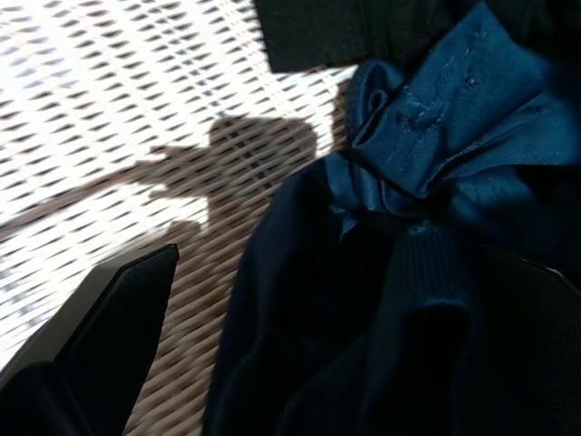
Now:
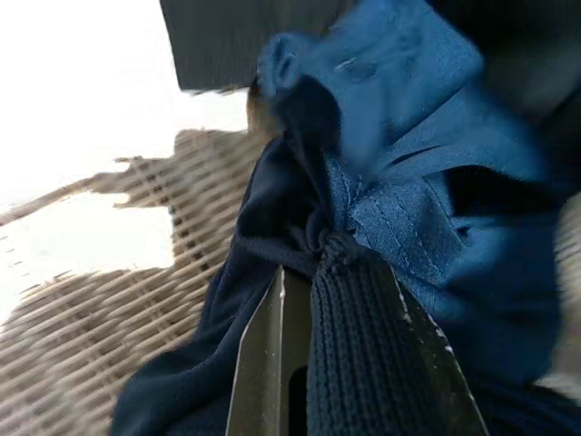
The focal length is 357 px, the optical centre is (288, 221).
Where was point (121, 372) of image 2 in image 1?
hidden
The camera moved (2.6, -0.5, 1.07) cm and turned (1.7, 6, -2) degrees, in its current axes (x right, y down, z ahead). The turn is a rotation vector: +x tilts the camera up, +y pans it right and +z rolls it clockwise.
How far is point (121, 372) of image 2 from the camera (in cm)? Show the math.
In image 1: hidden, so can't triangulate
Depth ≈ 12.9 cm
